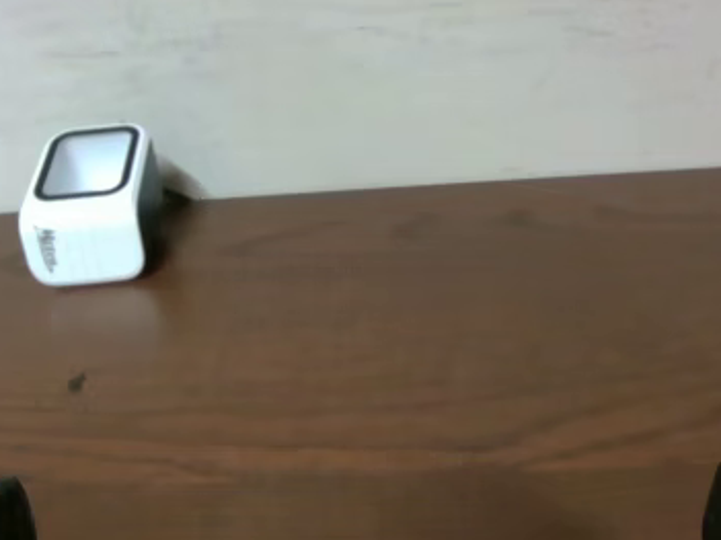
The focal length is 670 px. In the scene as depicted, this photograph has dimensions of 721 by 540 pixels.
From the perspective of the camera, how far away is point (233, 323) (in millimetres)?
441

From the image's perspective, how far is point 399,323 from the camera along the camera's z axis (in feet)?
1.395

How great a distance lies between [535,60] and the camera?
55.7 cm

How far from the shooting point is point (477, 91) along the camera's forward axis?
57.1 centimetres

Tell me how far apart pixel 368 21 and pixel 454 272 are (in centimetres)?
22.4

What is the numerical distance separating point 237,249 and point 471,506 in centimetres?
30.7

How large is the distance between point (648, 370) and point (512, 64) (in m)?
0.299

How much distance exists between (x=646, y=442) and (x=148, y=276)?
36.2 centimetres

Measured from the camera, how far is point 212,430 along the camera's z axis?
1.156ft

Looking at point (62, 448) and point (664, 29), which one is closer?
point (62, 448)

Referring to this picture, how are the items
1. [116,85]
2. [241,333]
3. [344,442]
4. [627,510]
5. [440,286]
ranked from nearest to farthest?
1. [627,510]
2. [344,442]
3. [241,333]
4. [440,286]
5. [116,85]

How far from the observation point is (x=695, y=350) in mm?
379

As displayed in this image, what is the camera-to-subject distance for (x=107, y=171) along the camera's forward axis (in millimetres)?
507

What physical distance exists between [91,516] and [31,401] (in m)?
0.109

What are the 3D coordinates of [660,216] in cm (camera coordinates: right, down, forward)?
(23.6, -4.2, 52.6)

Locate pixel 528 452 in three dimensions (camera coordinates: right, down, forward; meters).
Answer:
(0.082, 0.089, 0.321)

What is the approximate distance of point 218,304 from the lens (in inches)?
18.26

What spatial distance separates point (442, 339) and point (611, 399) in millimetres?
103

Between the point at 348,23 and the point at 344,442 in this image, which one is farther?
the point at 348,23

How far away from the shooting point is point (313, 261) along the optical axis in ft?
1.662

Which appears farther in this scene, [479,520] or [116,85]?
[116,85]

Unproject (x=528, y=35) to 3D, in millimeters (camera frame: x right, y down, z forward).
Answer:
(137, -191, 548)

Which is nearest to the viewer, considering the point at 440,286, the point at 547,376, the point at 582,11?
the point at 547,376
